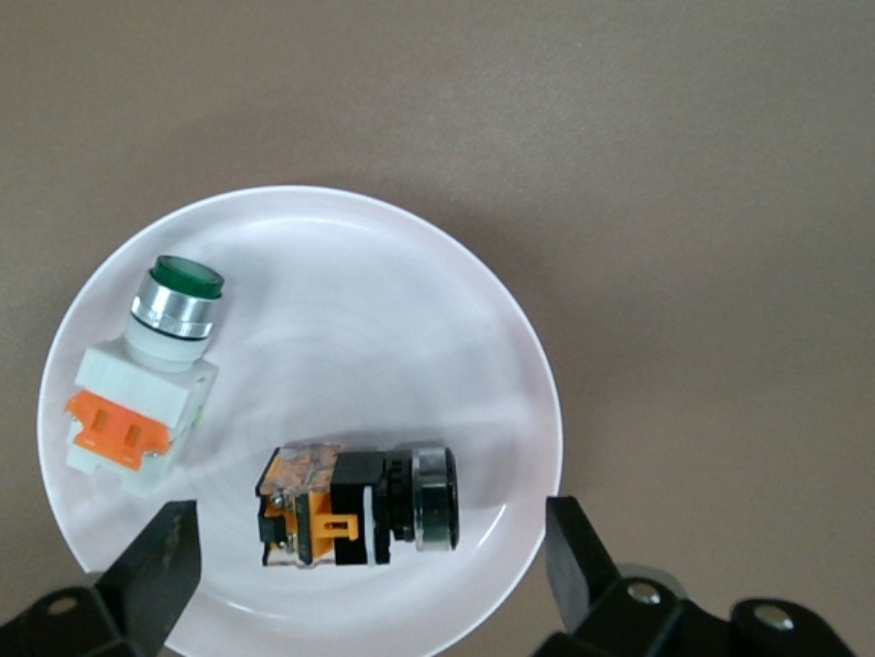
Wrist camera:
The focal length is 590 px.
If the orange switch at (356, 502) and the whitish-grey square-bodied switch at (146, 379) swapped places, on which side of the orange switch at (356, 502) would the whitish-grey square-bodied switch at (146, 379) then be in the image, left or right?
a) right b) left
a)

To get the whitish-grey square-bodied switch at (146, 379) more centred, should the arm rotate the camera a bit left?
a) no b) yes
b)

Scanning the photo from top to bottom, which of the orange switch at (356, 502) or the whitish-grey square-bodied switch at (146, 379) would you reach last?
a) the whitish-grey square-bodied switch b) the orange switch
b)

